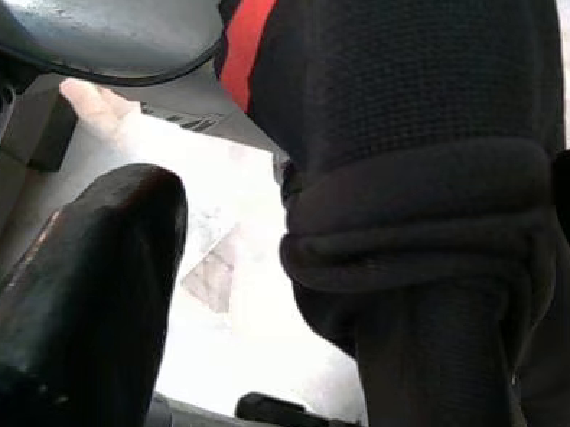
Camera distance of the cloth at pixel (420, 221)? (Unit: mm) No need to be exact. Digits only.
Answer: 76
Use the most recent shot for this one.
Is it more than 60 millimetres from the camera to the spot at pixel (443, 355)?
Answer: yes
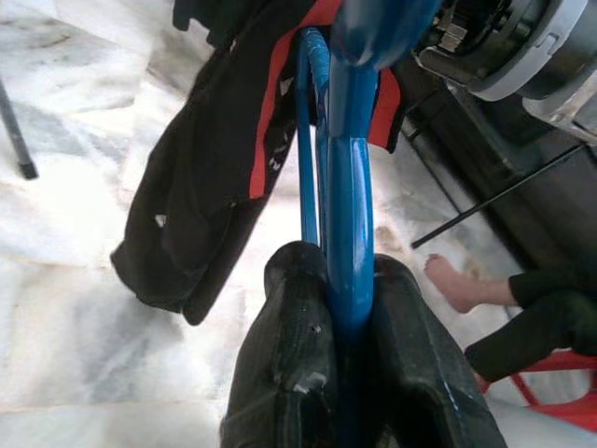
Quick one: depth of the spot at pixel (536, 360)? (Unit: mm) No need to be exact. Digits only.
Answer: 881
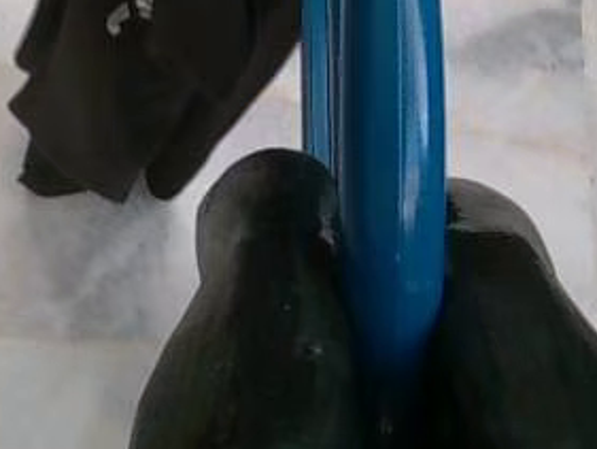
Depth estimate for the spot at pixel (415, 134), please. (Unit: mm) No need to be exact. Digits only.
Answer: 69
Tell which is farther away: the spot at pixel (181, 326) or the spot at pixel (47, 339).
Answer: spot at pixel (47, 339)
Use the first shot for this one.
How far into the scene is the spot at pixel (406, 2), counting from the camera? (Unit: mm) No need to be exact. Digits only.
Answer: 78
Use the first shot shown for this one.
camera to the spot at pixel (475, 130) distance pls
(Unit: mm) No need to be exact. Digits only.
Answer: 78
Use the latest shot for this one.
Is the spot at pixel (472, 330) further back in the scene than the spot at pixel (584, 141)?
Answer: no
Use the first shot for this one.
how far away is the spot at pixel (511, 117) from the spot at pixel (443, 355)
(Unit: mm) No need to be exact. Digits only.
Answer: 35
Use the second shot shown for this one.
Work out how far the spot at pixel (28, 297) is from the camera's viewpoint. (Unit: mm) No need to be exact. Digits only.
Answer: 674
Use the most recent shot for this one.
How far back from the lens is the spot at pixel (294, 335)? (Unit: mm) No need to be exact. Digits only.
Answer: 66
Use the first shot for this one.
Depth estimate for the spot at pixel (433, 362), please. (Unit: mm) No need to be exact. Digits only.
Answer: 77
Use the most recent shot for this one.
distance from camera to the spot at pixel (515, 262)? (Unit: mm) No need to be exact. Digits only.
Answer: 74
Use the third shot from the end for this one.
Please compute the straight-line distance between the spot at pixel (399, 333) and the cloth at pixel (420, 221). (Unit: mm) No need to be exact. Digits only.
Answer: 16
